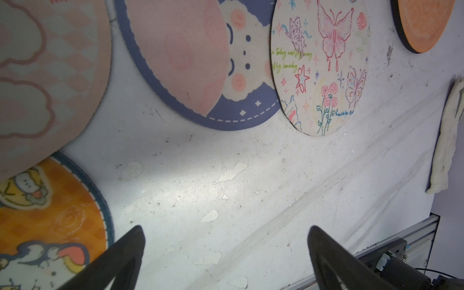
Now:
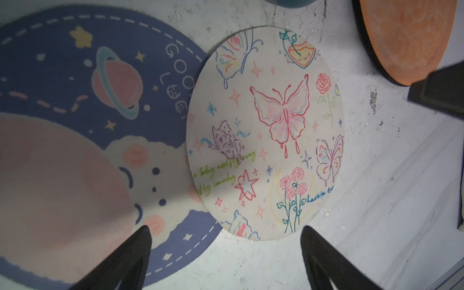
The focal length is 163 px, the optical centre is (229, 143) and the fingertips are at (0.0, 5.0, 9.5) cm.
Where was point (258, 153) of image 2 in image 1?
[313, 56]
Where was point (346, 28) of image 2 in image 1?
out of view
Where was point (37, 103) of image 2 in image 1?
out of view
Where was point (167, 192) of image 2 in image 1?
[252, 59]
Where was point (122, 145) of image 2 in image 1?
[232, 6]
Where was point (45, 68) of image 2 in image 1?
out of view
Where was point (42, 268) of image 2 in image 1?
[165, 80]
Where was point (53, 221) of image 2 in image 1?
[179, 46]
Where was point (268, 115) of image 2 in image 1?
[323, 28]
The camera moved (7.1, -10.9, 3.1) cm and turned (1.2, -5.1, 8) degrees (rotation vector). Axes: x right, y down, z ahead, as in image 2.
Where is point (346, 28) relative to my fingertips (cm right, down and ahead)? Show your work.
In image 1: out of view, so can't triangulate
Estimated depth ≈ 17.2 cm
Right of the camera ≈ 12.5 cm
Down from the camera ≈ -11.4 cm
Offset = (right, down, depth) - fingertips = (12.5, -11.4, 17.2) - (0.0, 5.0, 9.5) = (12.5, -16.4, 7.7) cm
Between the fingers? no
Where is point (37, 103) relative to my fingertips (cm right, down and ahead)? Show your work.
In image 1: out of view, so can't triangulate
Estimated depth ≈ 9.3 cm
Right of the camera ≈ -11.0 cm
Down from the camera ≈ -2.1 cm
Offset = (right, down, depth) - fingertips = (-11.0, -2.1, 9.3) - (0.0, 5.0, 9.5) = (-11.0, -7.1, -0.2) cm
Between the fingers? no
